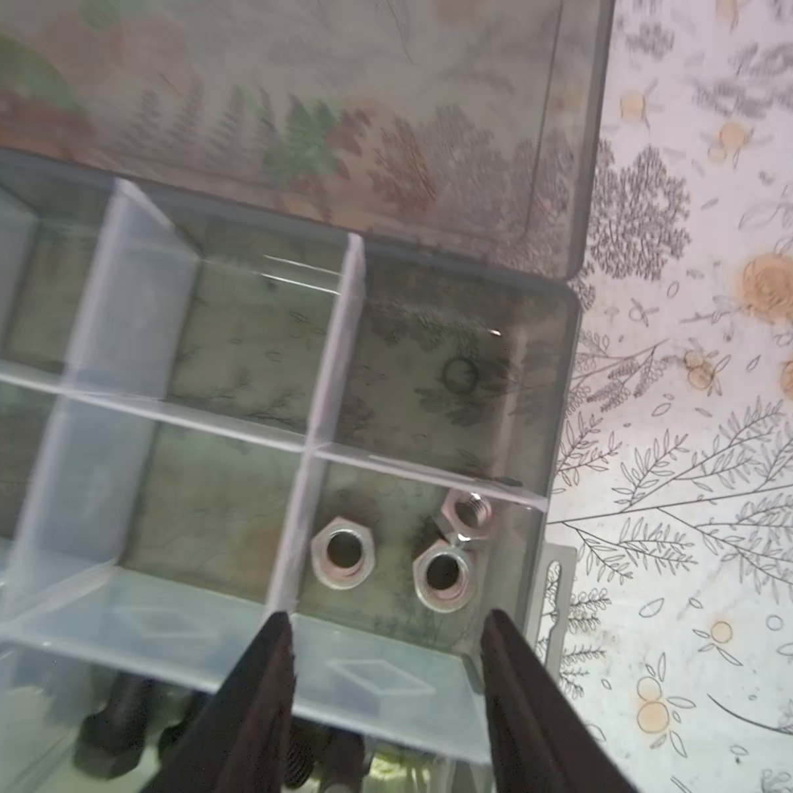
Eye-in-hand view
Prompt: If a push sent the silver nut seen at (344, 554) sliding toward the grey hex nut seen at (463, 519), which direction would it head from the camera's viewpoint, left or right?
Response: right

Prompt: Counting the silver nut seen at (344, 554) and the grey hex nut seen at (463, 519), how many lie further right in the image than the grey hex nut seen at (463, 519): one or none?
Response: none

